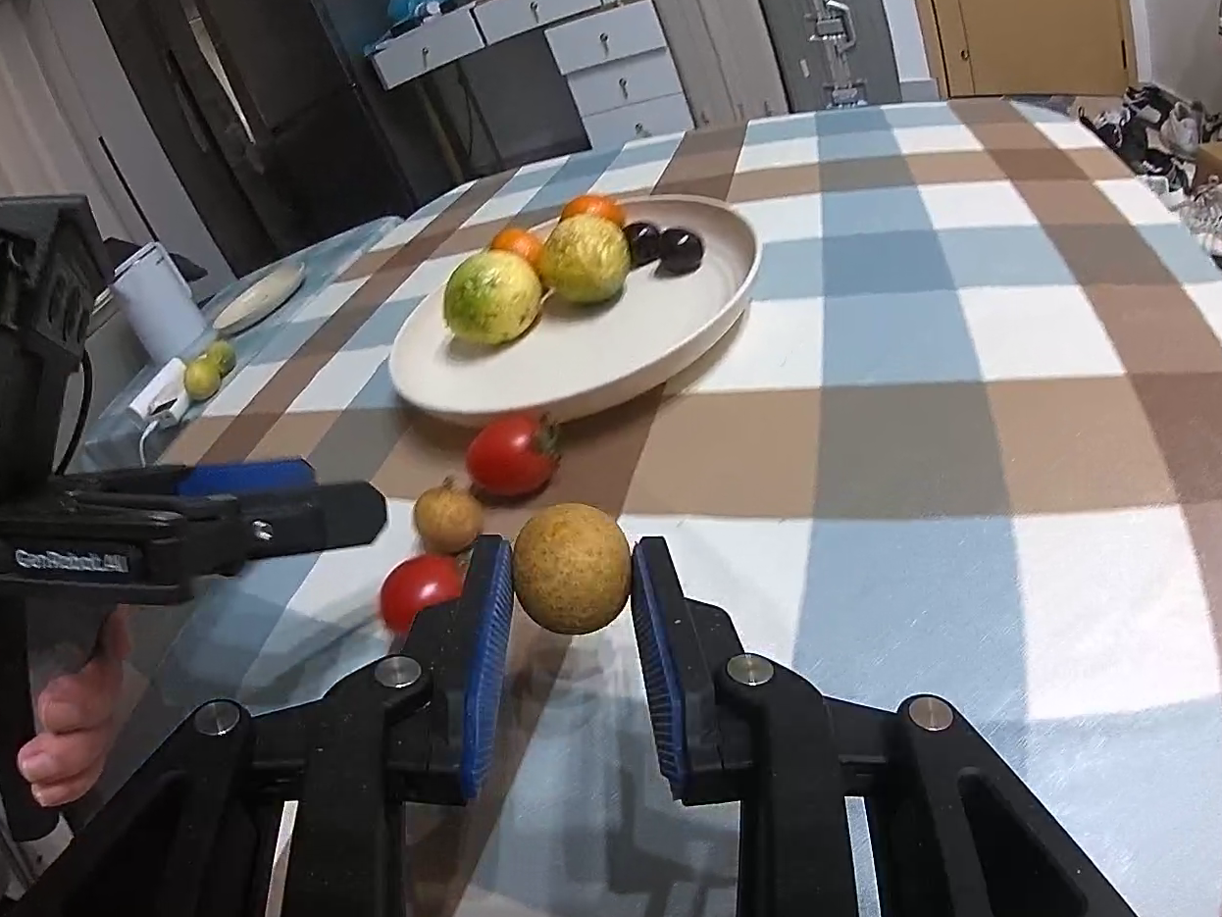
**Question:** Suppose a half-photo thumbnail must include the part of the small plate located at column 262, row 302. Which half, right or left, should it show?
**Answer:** left

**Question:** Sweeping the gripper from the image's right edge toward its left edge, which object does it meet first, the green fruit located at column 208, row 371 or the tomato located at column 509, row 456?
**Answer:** the tomato

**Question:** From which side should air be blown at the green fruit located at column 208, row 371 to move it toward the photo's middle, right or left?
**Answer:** left

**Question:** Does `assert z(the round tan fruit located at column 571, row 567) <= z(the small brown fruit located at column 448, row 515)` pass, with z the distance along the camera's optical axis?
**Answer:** yes

